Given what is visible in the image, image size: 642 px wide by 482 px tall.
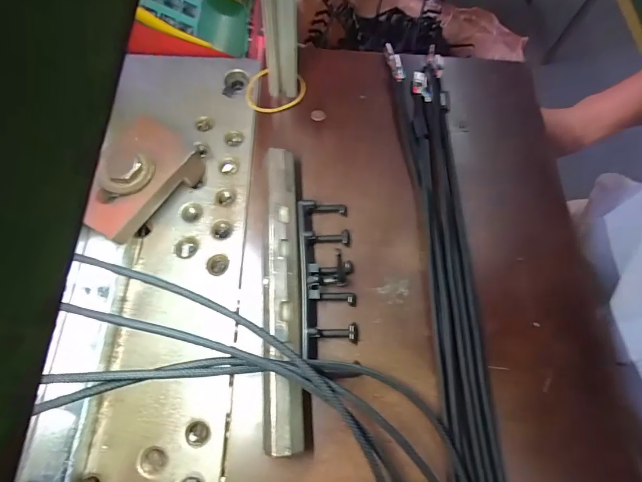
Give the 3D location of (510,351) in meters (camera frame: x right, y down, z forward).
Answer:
(0.117, 0.068, 0.225)

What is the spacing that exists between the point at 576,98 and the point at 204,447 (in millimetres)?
1977

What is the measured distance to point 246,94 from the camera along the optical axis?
0.912 feet

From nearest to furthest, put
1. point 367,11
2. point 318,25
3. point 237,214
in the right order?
1. point 237,214
2. point 318,25
3. point 367,11

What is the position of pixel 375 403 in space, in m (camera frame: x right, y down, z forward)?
(0.031, 0.092, 0.206)

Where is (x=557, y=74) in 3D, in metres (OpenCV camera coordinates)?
(0.982, -0.693, 1.508)

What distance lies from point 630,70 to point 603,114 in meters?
1.778

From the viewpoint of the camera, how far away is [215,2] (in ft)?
1.306

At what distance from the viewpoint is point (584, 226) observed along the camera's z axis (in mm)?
368

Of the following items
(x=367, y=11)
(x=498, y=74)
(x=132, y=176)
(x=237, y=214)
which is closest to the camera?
(x=132, y=176)

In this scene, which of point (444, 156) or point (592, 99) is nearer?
point (444, 156)

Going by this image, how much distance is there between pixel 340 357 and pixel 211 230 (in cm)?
11.6

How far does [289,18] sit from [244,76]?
7.5 cm

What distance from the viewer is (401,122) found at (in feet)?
0.908

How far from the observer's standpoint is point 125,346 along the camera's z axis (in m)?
0.210

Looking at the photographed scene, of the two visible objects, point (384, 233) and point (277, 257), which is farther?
point (384, 233)

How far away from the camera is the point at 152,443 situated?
0.193m

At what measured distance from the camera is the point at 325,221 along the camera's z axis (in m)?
0.245

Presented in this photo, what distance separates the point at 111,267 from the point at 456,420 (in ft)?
0.650

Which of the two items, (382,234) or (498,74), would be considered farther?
(498,74)

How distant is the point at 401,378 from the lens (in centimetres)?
21.1

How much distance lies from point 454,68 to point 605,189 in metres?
0.224

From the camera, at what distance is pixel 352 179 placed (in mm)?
257
